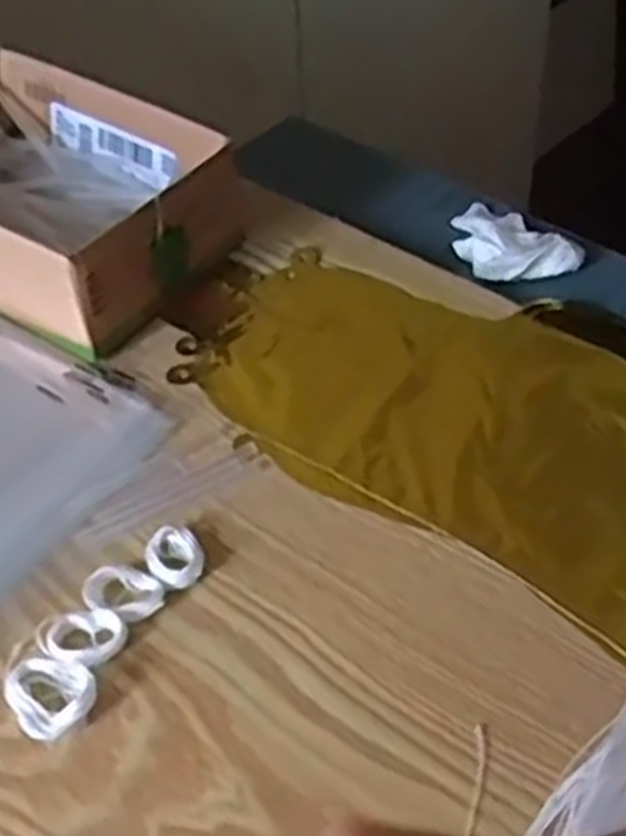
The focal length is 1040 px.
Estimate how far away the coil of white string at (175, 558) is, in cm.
44.8
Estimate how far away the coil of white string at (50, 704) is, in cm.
40.3
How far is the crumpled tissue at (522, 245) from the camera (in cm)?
62.8
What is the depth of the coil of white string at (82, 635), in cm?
42.1
